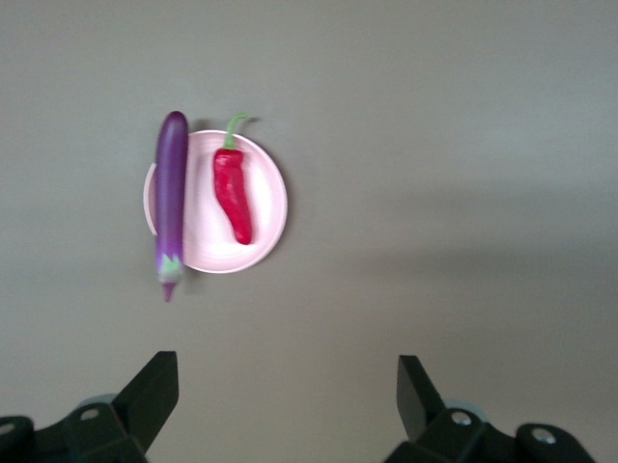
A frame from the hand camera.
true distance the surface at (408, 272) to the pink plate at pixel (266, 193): 23.4 centimeters
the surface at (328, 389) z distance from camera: 58.1 centimeters
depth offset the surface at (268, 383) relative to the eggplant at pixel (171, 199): 10.7 centimeters
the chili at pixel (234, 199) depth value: 50.0 centimeters
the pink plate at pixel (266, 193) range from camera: 52.3 centimeters
